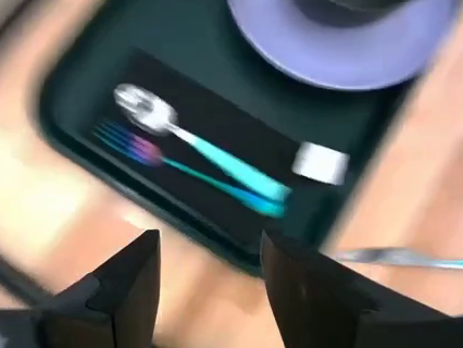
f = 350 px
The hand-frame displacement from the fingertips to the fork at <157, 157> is 3.8 cm left, 4.9 cm down and 27.5 cm forward.
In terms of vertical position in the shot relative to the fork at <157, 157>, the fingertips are further down.
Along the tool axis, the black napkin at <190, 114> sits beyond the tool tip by 29.9 cm.
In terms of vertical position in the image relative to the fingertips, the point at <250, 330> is further down.
